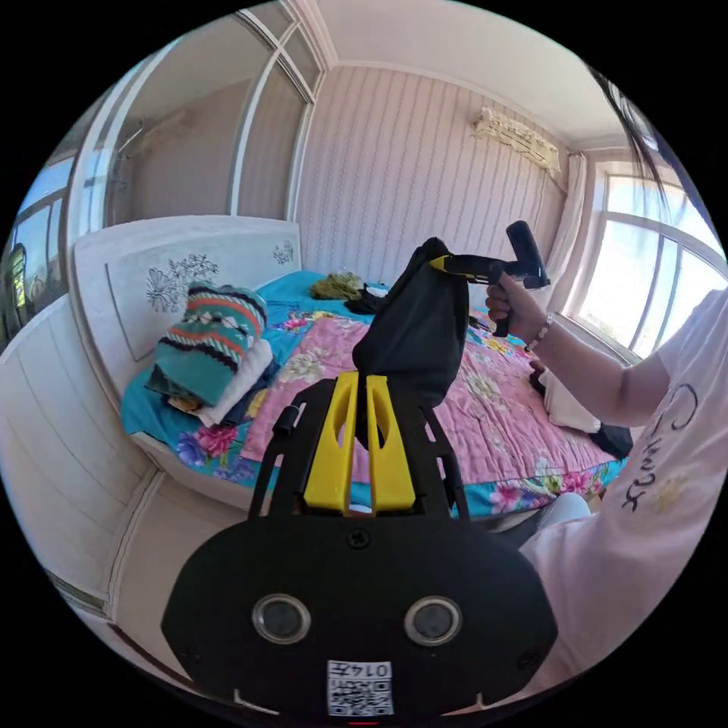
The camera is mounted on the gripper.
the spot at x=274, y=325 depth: 42.6 inches.
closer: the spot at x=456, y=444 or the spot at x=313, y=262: The spot at x=456, y=444.
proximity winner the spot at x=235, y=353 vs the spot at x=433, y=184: The spot at x=235, y=353.
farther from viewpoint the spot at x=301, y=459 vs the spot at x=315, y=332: The spot at x=315, y=332.
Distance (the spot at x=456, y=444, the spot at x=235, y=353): 28.3 inches.
